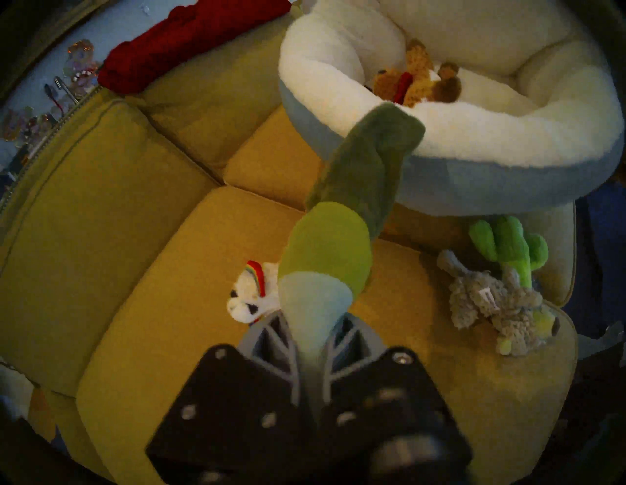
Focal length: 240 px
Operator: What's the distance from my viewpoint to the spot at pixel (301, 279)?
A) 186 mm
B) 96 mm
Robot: B)
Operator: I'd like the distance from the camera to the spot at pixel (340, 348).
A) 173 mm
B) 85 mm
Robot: B)
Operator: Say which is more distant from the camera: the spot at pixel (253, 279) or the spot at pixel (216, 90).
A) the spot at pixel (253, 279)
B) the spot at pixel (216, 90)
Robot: B)
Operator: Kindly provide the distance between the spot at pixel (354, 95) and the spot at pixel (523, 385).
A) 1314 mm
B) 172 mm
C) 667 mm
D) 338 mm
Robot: D)
